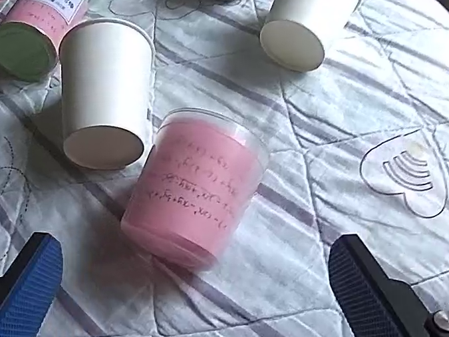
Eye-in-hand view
Sliding the white paper cup at x=103, y=92 straight sideways in the image until it meets the pink translucent plastic cup at x=195, y=193, which direction would it travel: right or left?
right
If the arm is centered on the white paper cup at x=103, y=92 and needs to be centered on the pink translucent plastic cup at x=195, y=193, does it move left or right in the camera view?
right
